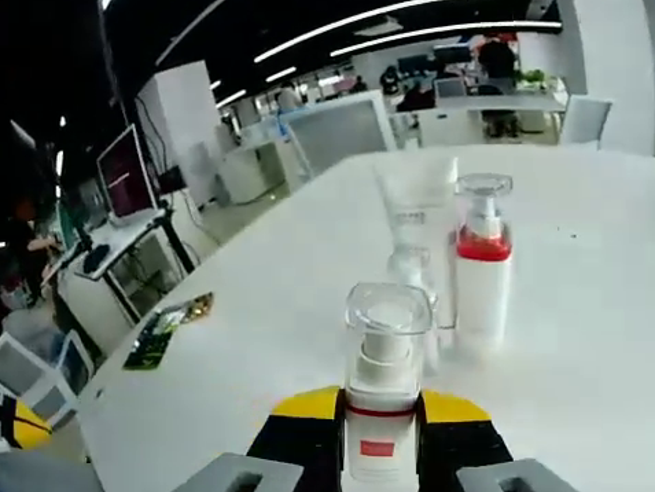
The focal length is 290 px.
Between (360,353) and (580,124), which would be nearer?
(360,353)

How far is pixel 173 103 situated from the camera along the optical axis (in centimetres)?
363.9

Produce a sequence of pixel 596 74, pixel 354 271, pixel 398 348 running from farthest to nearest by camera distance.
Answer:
pixel 596 74 → pixel 354 271 → pixel 398 348

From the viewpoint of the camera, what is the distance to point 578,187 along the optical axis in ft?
1.368

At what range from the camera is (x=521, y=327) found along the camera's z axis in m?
0.232

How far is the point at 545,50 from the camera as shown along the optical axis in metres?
3.199

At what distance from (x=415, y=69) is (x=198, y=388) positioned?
17.668ft

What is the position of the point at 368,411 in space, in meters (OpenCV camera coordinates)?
(0.013, 0.061, 0.094)

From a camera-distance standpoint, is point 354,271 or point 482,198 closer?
point 482,198

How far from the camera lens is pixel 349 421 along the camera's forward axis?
3.91 inches

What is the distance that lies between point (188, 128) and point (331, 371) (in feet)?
15.284

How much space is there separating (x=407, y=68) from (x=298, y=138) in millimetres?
4398

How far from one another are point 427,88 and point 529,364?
7.677 ft

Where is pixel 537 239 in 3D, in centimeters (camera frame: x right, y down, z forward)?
(29.5, -1.2, 33.4)

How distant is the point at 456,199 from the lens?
17.0 cm

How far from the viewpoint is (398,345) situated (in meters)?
0.085

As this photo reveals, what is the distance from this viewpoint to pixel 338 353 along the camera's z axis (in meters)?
0.290

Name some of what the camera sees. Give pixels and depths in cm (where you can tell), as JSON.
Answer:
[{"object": "white tube", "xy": [418, 205], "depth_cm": 18.4}, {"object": "leaflet", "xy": [168, 327], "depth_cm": 43.2}, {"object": "red collar", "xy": [484, 245], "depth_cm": 16.3}, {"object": "white table", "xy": [635, 353]}, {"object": "clear cap", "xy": [385, 374]}]
